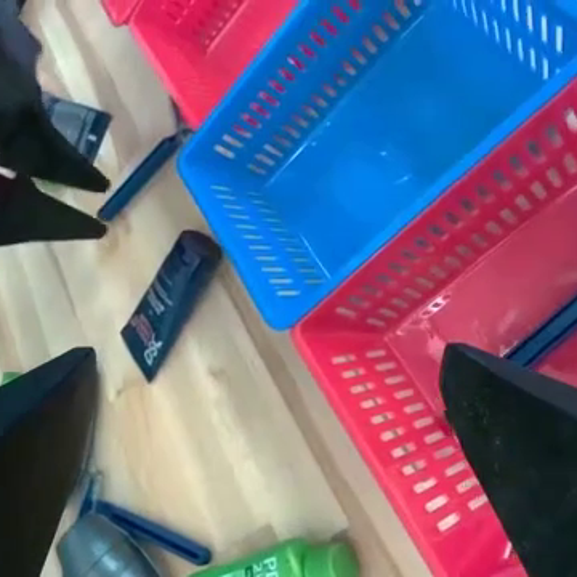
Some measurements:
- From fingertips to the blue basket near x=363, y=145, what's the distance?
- 18.8 cm
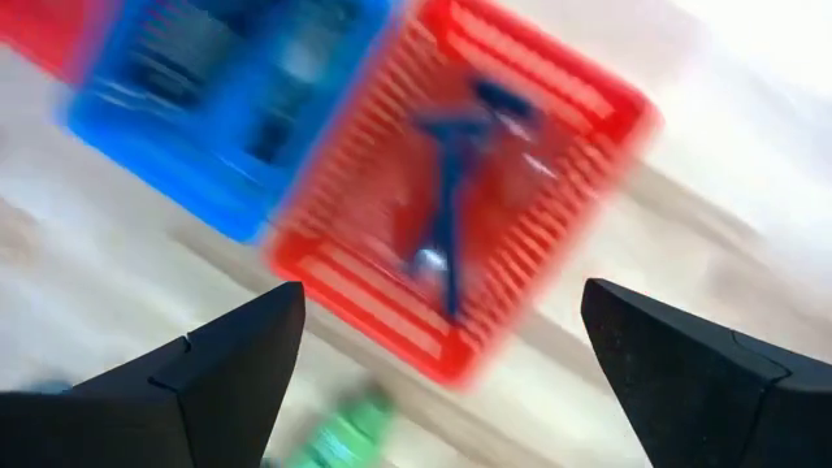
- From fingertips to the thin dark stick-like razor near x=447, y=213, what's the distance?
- 13.3 cm
